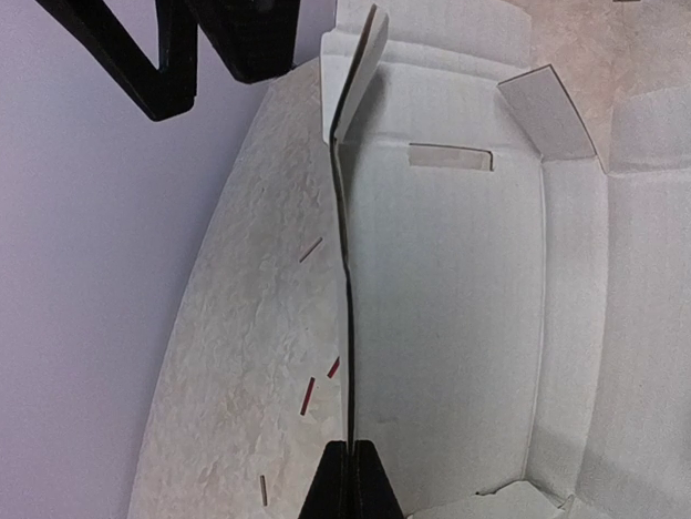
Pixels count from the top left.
> Work out whether pixel (x=426, y=429) or pixel (x=636, y=133) is the more distant one. Answer in a sentence.
Comparing pixel (x=636, y=133) and pixel (x=426, y=429), the more distant object is pixel (x=426, y=429).
> Report the depth value at pixel (x=559, y=491). (Unit: centimeters) Round it. Answer in a sentence.
The distance from the camera to pixel (x=559, y=491) is 11 centimeters.
> Estimate the distance from the camera to pixel (x=491, y=23). (Unit: centimeters) Round it. Answer in a sentence.
Pixel (x=491, y=23) lies at roughly 10 centimeters from the camera.
> How far is pixel (x=447, y=322) from where the picture was taken (centimeters)? Round it. Answer in a sentence.
From the look of it, pixel (x=447, y=322) is 11 centimeters from the camera.
> Give me the range from the camera to pixel (x=245, y=231). (Unit: centimeters) Round it. Answer in a sentence.
The image puts pixel (x=245, y=231) at a depth of 53 centimeters.
> Let me know the depth of pixel (x=482, y=350). (Unit: centimeters) Round it. Answer in a sentence.
In this image, the depth of pixel (x=482, y=350) is roughly 12 centimeters.
